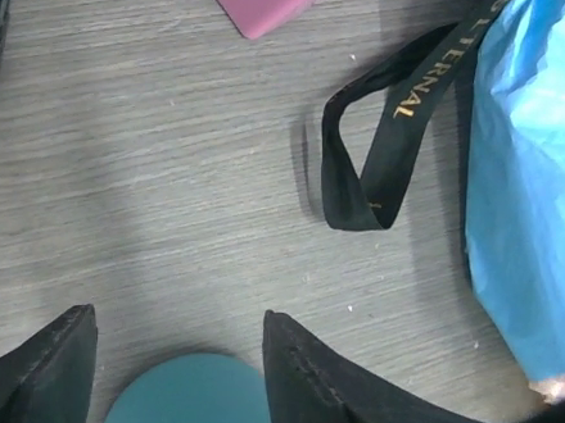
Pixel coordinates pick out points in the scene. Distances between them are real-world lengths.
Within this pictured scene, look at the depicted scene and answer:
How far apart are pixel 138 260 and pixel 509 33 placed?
20.0 cm

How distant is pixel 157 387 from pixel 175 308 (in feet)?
0.131

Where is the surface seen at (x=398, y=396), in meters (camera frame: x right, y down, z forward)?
(0.018, 0.029, 0.089)

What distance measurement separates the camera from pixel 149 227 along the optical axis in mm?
257

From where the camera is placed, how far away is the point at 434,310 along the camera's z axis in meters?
0.339

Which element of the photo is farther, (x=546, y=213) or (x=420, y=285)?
(x=420, y=285)

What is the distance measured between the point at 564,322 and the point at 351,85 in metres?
0.149

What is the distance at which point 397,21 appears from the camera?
303 millimetres

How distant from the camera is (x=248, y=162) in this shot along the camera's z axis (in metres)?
0.276

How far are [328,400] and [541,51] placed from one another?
9.35 inches

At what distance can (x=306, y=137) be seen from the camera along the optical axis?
288 mm

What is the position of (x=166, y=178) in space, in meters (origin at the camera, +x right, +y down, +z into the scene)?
(-0.055, -0.015, 0.258)

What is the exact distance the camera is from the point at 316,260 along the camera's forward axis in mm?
300

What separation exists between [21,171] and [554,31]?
0.241 meters

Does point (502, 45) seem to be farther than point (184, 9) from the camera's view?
Yes

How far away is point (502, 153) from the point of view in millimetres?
287

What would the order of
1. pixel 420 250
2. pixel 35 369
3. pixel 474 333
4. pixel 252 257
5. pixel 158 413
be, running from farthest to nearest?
pixel 474 333, pixel 420 250, pixel 252 257, pixel 158 413, pixel 35 369

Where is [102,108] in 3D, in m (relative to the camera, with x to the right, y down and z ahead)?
(-0.081, -0.046, 0.241)

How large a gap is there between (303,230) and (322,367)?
0.640ft

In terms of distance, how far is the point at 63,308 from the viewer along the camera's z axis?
0.243 meters

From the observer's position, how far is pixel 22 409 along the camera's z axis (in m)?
0.075

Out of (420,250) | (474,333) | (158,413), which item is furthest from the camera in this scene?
(474,333)

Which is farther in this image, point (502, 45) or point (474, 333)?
point (474, 333)
